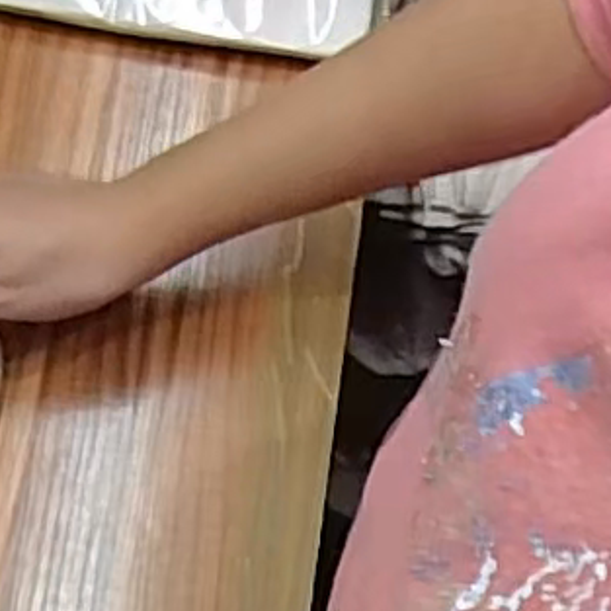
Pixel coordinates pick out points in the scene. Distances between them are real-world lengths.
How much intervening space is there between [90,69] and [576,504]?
414 mm

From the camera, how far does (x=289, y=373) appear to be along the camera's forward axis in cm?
52.1

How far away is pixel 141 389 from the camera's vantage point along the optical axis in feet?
1.683

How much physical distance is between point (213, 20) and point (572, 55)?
22.0 cm

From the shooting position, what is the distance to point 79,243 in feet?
1.430

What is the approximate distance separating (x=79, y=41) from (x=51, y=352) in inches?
6.64

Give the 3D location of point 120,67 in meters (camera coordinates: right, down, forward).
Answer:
(-0.095, -0.121, 0.573)

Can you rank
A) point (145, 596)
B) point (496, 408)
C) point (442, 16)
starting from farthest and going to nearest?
point (145, 596) > point (442, 16) > point (496, 408)

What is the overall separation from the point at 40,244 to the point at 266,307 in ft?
0.433

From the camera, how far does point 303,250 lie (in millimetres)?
542

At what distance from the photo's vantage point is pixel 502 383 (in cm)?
24.1

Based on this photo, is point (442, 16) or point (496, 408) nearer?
point (496, 408)

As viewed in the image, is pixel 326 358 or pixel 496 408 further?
pixel 326 358

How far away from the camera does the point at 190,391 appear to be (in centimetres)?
51.2

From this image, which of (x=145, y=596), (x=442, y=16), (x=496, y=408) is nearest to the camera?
(x=496, y=408)

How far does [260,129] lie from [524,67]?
98 mm

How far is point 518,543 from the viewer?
232 millimetres

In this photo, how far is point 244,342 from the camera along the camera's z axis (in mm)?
527

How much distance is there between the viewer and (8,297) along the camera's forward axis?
1.434 feet

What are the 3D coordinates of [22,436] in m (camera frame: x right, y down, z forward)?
(-0.125, 0.058, 0.496)

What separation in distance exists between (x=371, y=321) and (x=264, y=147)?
1.864ft

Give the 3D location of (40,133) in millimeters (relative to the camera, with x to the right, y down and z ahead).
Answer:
(-132, -85, 557)

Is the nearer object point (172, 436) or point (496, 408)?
point (496, 408)
